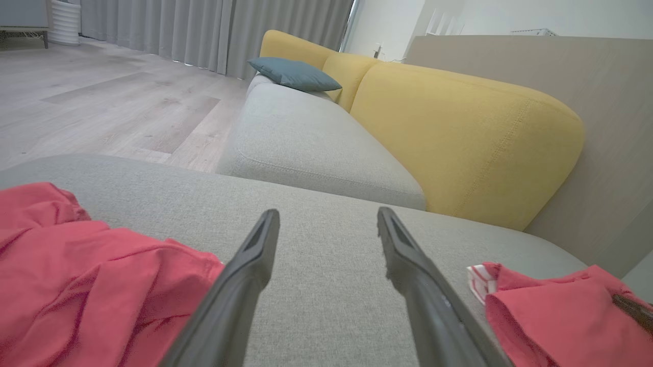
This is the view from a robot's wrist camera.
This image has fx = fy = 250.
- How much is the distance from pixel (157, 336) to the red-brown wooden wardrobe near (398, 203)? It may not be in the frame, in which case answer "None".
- None
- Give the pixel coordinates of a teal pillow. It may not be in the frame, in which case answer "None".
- (293, 74)
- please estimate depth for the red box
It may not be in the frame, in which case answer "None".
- None
